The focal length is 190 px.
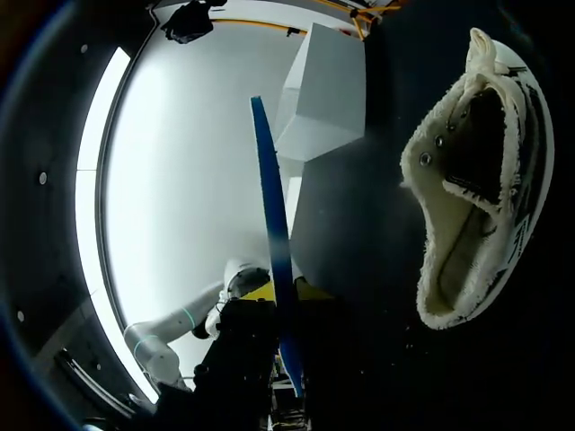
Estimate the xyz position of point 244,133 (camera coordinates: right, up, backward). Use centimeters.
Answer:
(-35.9, 66.1, -144.4)

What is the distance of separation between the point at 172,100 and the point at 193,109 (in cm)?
26.9

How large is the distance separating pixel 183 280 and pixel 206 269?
0.914 feet

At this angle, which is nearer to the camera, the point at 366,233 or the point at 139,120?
the point at 366,233

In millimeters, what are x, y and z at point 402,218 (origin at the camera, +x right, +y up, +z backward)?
(151, -7, -220)

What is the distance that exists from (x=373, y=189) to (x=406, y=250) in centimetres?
12.5

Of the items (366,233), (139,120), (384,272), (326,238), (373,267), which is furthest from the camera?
(139,120)

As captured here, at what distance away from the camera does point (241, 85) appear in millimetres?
1352

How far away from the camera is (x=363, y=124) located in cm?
32.5

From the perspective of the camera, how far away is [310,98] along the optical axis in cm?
29.7

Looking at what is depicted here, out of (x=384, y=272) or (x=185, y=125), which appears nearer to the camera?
(x=384, y=272)

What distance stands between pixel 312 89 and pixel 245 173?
1.276m

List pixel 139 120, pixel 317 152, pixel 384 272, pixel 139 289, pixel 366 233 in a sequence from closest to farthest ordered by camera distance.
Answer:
pixel 384 272
pixel 366 233
pixel 317 152
pixel 139 120
pixel 139 289

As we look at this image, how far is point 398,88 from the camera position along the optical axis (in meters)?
0.223

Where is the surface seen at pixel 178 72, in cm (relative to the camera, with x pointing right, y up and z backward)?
(-104.4, 134.1, -119.7)

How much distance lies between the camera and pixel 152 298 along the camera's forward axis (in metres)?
1.475

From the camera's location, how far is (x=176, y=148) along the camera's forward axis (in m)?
1.346

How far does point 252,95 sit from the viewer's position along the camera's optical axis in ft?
4.556

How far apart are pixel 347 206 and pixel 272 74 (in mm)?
1613

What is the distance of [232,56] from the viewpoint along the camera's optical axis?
1268mm

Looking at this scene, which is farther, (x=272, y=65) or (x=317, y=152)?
(x=272, y=65)

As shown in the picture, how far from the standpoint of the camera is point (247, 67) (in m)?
1.322

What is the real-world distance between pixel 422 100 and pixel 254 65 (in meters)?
1.727
